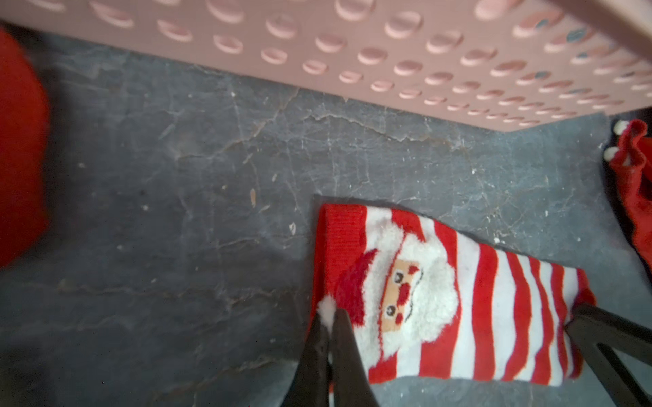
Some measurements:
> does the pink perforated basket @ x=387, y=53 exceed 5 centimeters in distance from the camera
Yep
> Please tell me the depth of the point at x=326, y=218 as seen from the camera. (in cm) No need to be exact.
~11 centimeters
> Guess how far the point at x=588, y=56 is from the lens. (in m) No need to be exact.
~0.07 meters
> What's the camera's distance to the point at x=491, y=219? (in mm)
~154 millimeters
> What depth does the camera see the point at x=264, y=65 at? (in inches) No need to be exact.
~3 inches
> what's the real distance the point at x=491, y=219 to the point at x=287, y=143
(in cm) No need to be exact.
~14 centimeters
